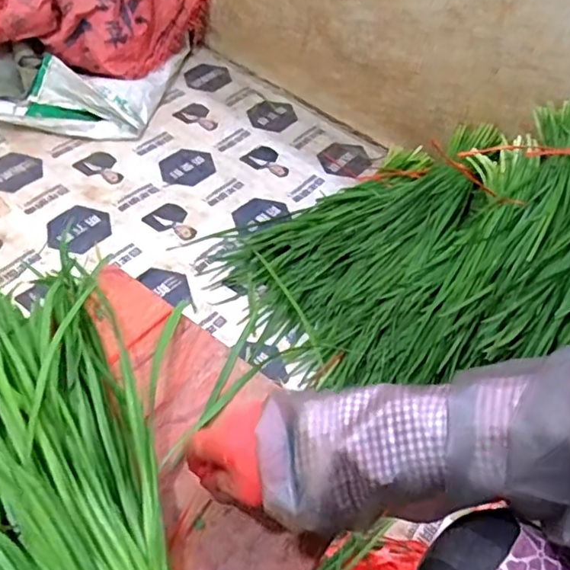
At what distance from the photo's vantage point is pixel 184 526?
1.702 feet

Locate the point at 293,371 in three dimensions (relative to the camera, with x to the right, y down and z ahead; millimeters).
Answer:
(16, 148, 1018)

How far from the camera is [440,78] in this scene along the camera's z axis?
4.059ft

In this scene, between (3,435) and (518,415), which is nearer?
(518,415)

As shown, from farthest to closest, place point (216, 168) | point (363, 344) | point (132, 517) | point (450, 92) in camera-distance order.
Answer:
point (216, 168)
point (450, 92)
point (363, 344)
point (132, 517)

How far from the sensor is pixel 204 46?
5.889 feet

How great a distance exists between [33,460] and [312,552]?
0.237 metres

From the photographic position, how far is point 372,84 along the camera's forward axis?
1.393 m

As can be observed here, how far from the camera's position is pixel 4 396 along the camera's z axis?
495 mm

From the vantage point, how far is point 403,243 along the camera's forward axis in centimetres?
107.5

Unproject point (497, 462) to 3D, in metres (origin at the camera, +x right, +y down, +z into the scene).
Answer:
(0.139, 0.115, 0.383)

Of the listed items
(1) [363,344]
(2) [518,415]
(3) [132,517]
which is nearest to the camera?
(2) [518,415]

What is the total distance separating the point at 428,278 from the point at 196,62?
1.077 m

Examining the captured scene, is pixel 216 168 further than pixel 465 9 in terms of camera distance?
Yes

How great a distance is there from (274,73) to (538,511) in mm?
1468

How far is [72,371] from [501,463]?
386 millimetres

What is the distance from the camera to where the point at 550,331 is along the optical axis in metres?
0.826

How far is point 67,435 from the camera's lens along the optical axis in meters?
0.486

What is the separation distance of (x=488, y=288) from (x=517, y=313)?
0.073 meters

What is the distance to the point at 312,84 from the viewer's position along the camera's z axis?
5.092ft

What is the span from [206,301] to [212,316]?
0.044 metres

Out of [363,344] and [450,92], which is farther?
[450,92]

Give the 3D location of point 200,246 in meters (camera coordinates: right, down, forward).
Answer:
(-0.177, -0.083, 1.221)
